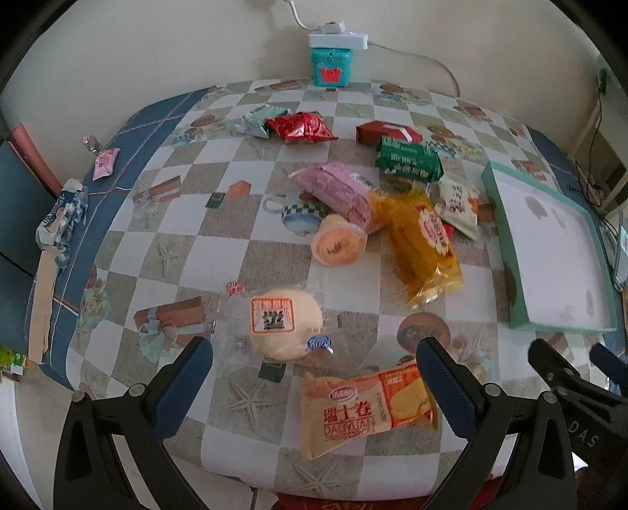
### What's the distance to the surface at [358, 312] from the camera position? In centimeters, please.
20.4 cm.

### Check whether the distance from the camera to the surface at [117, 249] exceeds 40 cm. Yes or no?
No.

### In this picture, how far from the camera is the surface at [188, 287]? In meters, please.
0.221 m.

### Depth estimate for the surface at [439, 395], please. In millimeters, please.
78 mm.

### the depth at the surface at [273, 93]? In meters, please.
0.390 m.

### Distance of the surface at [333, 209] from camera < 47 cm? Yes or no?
Yes.

